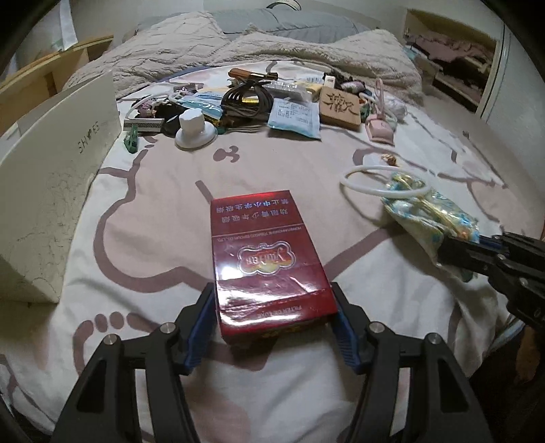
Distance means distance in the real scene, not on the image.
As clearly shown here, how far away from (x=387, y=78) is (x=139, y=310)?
70.7cm

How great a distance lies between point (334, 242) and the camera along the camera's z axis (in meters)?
0.14

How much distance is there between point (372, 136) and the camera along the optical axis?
0.806 ft

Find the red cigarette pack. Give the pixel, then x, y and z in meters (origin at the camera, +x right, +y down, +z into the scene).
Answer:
[266, 259], at (-0.002, 0.013, 0.105)

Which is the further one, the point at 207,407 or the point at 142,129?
the point at 142,129

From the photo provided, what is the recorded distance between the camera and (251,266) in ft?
0.34

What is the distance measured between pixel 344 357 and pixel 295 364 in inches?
1.19

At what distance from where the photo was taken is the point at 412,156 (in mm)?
228

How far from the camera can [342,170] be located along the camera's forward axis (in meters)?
0.19

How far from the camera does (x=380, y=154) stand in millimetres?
221

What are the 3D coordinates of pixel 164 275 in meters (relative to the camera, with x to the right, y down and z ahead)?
(-0.070, 0.027, 0.124)

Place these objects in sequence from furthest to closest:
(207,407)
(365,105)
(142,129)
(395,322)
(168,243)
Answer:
1. (365,105)
2. (142,129)
3. (168,243)
4. (395,322)
5. (207,407)

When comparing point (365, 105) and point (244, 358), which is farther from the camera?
point (365, 105)

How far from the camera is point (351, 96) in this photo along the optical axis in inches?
10.39

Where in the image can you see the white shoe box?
(51, 191)

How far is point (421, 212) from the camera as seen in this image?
0.378 ft

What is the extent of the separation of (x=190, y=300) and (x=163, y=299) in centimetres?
1.9

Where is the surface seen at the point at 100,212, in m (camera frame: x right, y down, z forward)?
(-0.163, -0.021, 0.152)

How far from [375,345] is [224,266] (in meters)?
0.08
